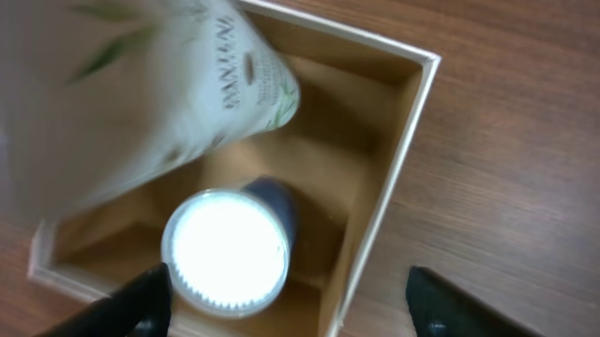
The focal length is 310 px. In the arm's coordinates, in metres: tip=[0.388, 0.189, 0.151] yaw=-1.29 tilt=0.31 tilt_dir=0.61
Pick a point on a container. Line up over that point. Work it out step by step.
Container: pixel (334, 154)
Where the gripper would land: (318, 183)
Error right in the image ≈ 0.012 m
Error up in the image ≈ 0.025 m
Image right, in the arm's axes = (cos(yaw), sin(yaw)) = (cos(-1.29), sin(-1.29)) = (0.277, -0.961)
Image up, in the arm's axes = (-sin(yaw), cos(yaw)) = (0.961, 0.277)
Move = error right × image right + error up × image up = 0.012 × (0.277, -0.961) + 0.025 × (0.961, 0.277) = (0.027, -0.005) m
Target = tip + move = (0.388, 0.189) + (0.027, -0.005) = (0.415, 0.184) m
Length of the move = √(0.027² + (-0.005)²) = 0.027 m
Lined up before moving (within 0.02 m)? 0.027 ≥ 0.02, so no
